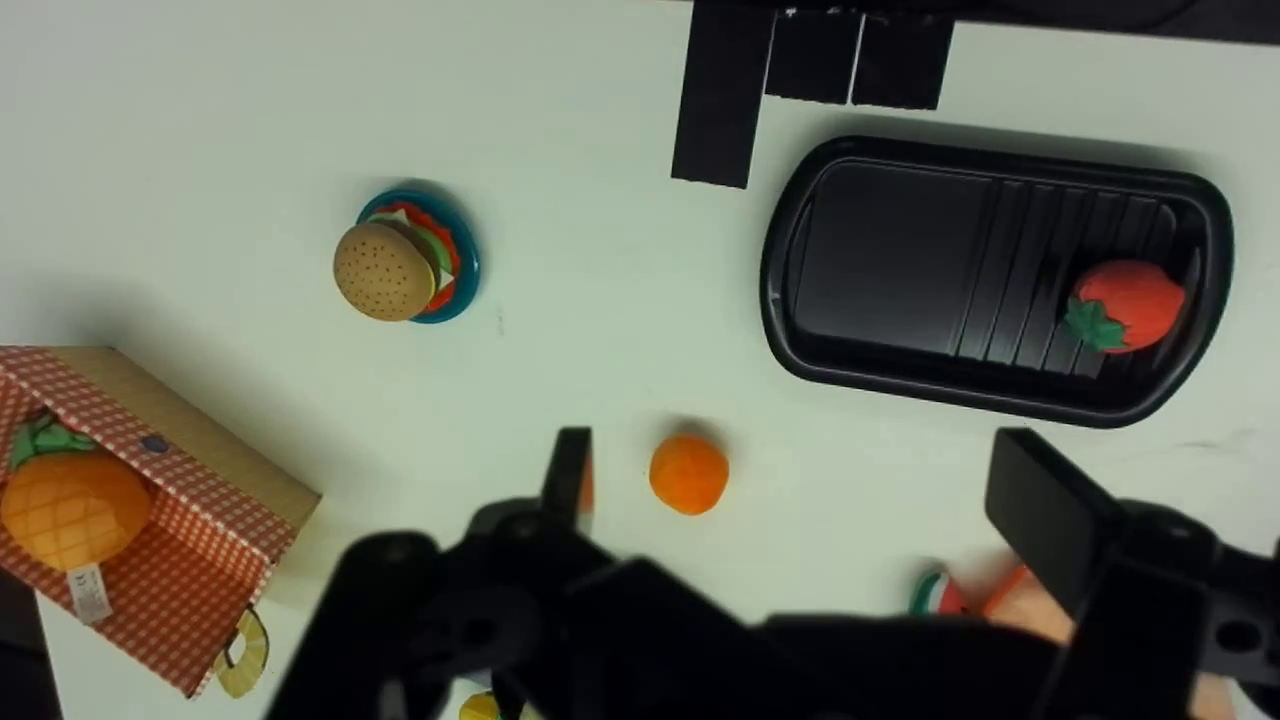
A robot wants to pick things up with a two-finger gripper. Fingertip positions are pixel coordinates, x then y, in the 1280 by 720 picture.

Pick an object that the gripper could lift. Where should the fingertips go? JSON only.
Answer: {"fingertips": [[641, 447], [741, 480]]}

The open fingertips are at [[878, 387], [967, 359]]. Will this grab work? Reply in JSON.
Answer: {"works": false, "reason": "too_narrow"}

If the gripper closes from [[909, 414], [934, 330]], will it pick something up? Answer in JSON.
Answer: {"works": true}

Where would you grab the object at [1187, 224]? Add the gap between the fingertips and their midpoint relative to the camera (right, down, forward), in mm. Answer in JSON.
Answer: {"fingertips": [[938, 407], [954, 347]], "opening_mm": 42, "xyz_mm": [198, 10, 481]}

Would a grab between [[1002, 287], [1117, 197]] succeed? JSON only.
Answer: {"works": false, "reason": "misses"}

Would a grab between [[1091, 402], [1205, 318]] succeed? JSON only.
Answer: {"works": false, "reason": "misses"}

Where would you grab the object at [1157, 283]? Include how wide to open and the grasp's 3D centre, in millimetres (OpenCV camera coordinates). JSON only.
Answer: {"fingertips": [[1063, 350], [1160, 245]], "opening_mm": 76, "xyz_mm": [273, -37, 430]}

